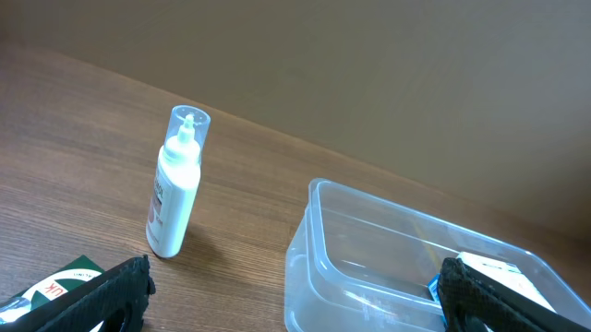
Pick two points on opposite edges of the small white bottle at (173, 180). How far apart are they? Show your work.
Physical size ≈ 3.4 cm
Edges: (155, 178), (198, 185)
Size in the image = √((198 − 155)² + (185 − 178)²) = 44 px
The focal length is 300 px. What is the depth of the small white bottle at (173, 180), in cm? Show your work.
Distance from the camera = focal length × physical size ÷ size in the image = 300 × 3.4 ÷ 44 = 23.2 cm
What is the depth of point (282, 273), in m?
0.322
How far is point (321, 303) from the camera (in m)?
0.229
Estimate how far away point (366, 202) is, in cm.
31.9
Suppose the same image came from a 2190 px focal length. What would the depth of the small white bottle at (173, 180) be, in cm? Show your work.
Distance from the camera = focal length × physical size ÷ size in the image = 2190 × 3.4 ÷ 44 = 169.2 cm
